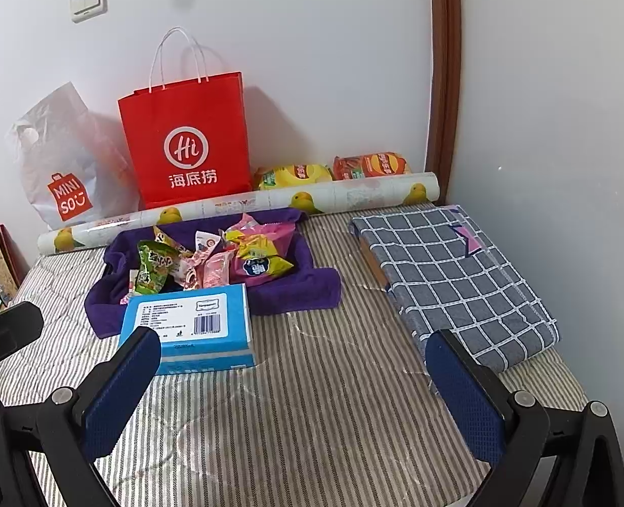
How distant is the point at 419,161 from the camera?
78.2 cm

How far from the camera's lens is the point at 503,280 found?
420mm

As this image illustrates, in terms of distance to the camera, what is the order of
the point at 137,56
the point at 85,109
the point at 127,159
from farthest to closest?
1. the point at 127,159
2. the point at 137,56
3. the point at 85,109

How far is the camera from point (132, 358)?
0.277 ft

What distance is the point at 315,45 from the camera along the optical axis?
0.561 m

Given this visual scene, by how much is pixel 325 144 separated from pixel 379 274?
381 mm

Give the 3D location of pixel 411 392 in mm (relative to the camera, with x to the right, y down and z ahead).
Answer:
(114, 158, 317)

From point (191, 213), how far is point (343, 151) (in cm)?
39.3

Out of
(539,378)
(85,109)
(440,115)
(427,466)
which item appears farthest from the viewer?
(440,115)

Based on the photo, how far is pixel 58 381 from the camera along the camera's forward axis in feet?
0.958

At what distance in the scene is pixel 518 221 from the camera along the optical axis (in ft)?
1.777

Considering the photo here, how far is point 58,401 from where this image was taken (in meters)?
0.056

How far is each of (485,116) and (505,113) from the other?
6.4 centimetres

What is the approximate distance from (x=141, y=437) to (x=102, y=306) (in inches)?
7.67

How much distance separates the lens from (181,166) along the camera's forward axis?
1.757 ft

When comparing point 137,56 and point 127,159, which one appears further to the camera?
point 127,159

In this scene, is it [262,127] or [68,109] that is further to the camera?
[262,127]

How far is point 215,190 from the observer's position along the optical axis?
1.905 ft

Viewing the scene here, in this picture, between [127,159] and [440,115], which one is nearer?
[127,159]

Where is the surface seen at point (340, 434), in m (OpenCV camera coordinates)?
(0.031, 0.187, 0.283)

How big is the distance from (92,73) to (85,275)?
1.442 feet

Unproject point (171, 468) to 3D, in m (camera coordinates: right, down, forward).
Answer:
(-0.138, 0.223, 0.239)

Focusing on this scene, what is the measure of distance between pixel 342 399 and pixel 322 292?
0.150m
